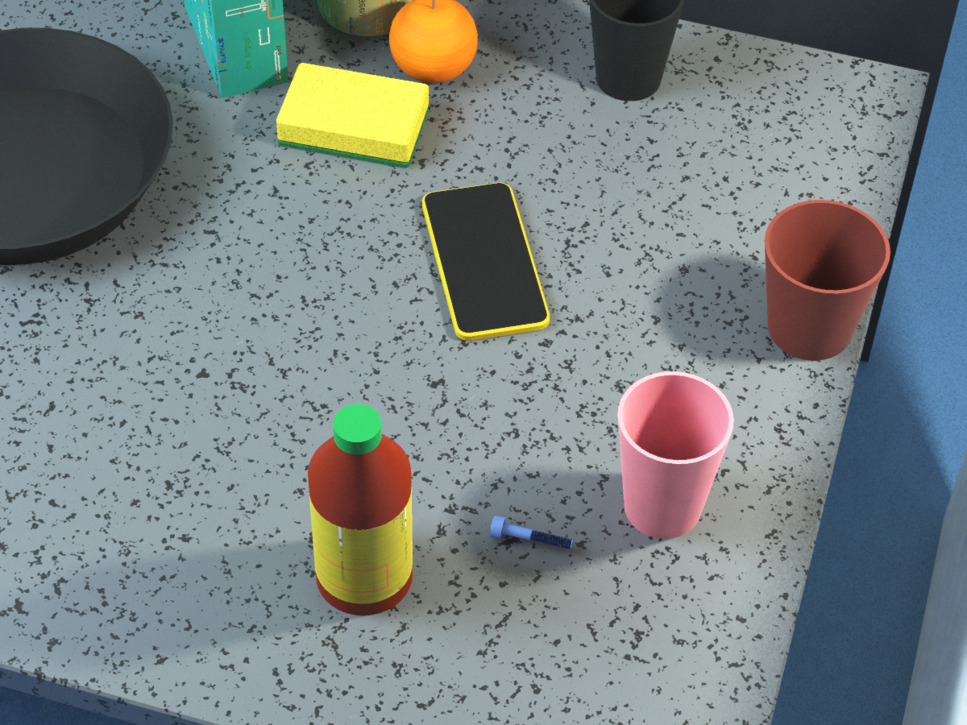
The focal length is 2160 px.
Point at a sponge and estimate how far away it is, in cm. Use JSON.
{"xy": [353, 115], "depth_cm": 171.2}
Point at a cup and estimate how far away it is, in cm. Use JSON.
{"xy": [671, 432], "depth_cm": 149.7}
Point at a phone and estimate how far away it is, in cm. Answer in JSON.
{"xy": [484, 262], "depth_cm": 164.5}
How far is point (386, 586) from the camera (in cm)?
143.6
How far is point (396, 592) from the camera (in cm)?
145.0
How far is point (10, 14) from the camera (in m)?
1.821
